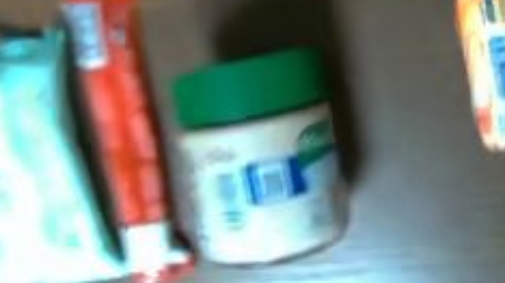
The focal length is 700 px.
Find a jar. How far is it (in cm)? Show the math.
Pixel: (257, 145)
Edge pixels: (241, 61), (278, 261)
Size in pixels = sqrt((278 - 241)^2 + (261 - 61)^2) = 203 px
Actual size ≈ 8.2 cm
Depth = focal length * actual size / size in pixels = 700 * 8.2 / 203 = 28.3 cm
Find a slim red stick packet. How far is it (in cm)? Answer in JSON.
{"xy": [100, 5], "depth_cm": 34.7}
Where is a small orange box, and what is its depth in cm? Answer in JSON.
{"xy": [497, 16], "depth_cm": 26.8}
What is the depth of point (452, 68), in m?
0.327
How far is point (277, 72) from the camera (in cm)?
28.1
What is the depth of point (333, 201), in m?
0.296
